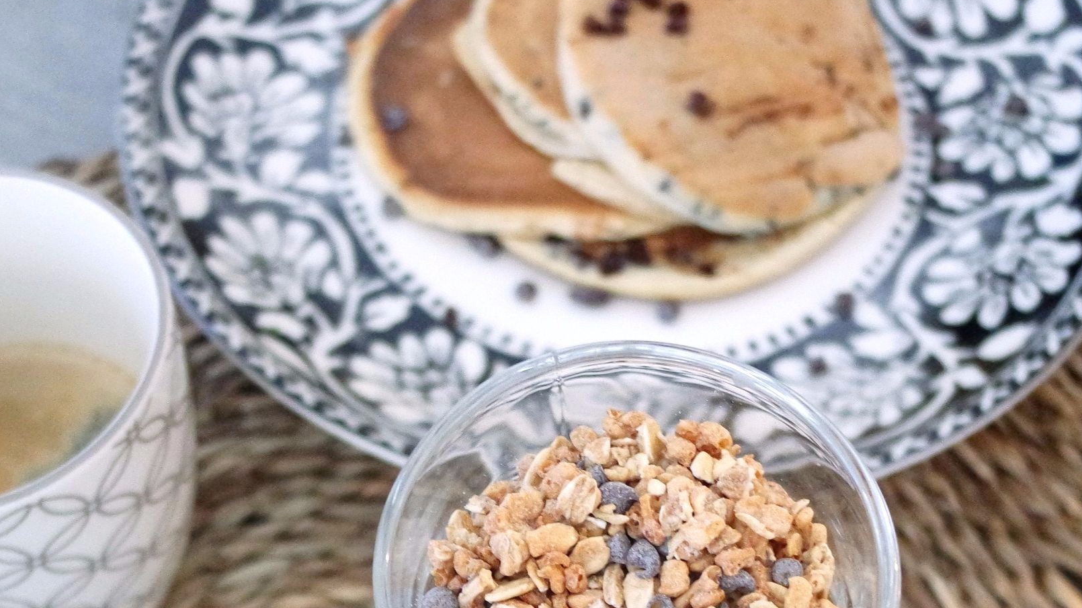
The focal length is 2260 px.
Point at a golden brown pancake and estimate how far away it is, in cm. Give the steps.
Pixel: (689, 256)
Endpoints: (512, 253), (861, 215)
Span in the image = sqrt((861 - 512)**2 + (253 - 215)**2) = 351 px
Actual span ~ 8.4 cm
Distance = focal length * actual span / span in the image = 2260 * 8.4 / 351 = 54.1 cm
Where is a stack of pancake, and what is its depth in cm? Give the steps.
Pixel: (634, 104)
Endpoints: (350, 104), (896, 100)
Span in the image = sqrt((896 - 350)**2 + (104 - 100)**2) = 546 px
Actual span ~ 13.2 cm
Distance = focal length * actual span / span in the image = 2260 * 13.2 / 546 = 54.6 cm
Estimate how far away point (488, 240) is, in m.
0.550
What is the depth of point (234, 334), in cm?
51.2
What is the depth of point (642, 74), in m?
0.544
